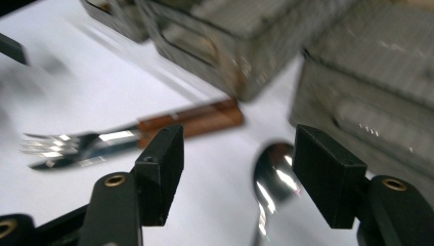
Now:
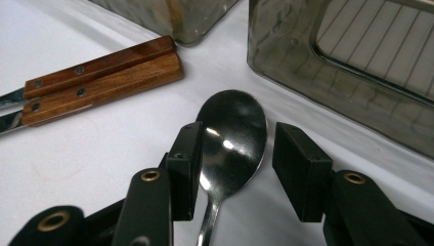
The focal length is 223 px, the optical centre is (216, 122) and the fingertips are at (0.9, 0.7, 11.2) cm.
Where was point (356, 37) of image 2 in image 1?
[360, 111]
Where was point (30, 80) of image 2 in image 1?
[143, 120]
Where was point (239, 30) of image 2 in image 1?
[281, 94]
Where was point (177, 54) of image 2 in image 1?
[239, 109]
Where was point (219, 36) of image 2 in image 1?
[267, 97]
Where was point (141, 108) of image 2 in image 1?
[214, 144]
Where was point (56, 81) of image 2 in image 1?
[160, 122]
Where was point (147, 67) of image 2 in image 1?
[220, 116]
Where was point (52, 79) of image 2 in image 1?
[157, 120]
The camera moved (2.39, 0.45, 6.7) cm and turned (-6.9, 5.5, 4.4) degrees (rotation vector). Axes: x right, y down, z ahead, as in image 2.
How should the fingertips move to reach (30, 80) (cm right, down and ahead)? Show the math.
In image 1: (143, 120)
Lens distortion: small
Without the rotation = (143, 120) rotated by (6.9, -5.5, -4.4) degrees = (117, 99)
Parallax in x = 117 - 30 = 87 px
Pixels from centre = 117 - 216 = -99 px
Depth = (focal length * move right - pixels from centre * move ahead) / parallax = (223 * 2.39 - (-99) * 6.7) / 87 = (532.97 - (-663.3)) / 87 = 1196.27 / 87 = 13.8 cm
Right of the camera ~ -11.7 cm
Down from the camera ~ -2.7 cm
Offset = (right, down, depth) - fingertips = (-11.7, -2.7, 13.8) - (0.9, 0.7, 11.2) = (-12.6, -3.4, 2.6) cm
Between the fingers? no
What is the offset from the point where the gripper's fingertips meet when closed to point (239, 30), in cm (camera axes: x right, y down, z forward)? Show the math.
In image 1: (281, 94)
Lens distortion: small
Without the rotation = (281, 94) rotated by (6.9, -5.5, -4.4) degrees = (256, 63)
Parallax in y = 63 - 30 = 33 px
Pixels from centre = 63 - 122 = -59 px
Depth = (focal length * move down - pixels from centre * move ahead) / parallax = (223 * 0.45 - (-59) * 6.7) / 33 = (100.35 - (-395.3)) / 33 = 495.65 / 33 = 15.0 cm
Right of the camera = (x - centre x) * depth / focal length = (239 - 216) * 15.0 / 223 = 1.5 cm
Down from the camera = (y - centre y) * depth / focal length = (30 - 122) * 15.0 / 223 = -6.2 cm
Offset = (right, down, depth) - fingertips = (1.5, -6.2, 15.0) - (0.9, 0.7, 11.2) = (0.6, -6.9, 3.8) cm
Between the fingers? no
